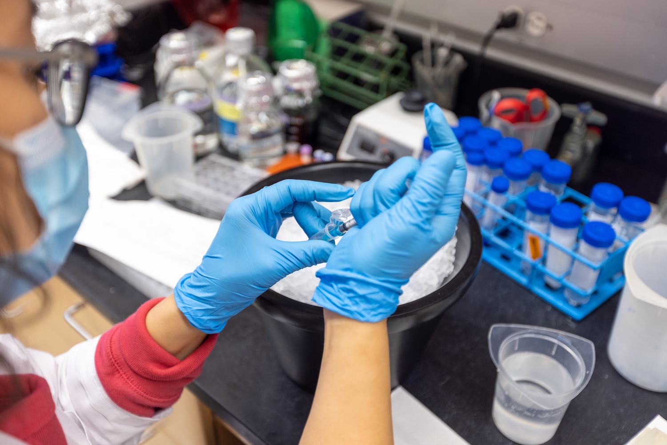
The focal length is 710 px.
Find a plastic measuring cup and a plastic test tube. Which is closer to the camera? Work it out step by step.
Plastic measuring cup: at (163, 145), depth ≈ 101.9 cm
Plastic test tube: at (564, 237), depth ≈ 84.8 cm
Compare the depths: 84.8 < 101.9
Closer: plastic test tube
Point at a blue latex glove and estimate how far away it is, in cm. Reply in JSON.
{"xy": [395, 229], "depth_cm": 62.7}
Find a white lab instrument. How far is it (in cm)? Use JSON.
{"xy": [386, 133], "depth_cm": 103.0}
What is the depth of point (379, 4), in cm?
128.2
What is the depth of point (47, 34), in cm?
115.3
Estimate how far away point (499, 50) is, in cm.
115.7
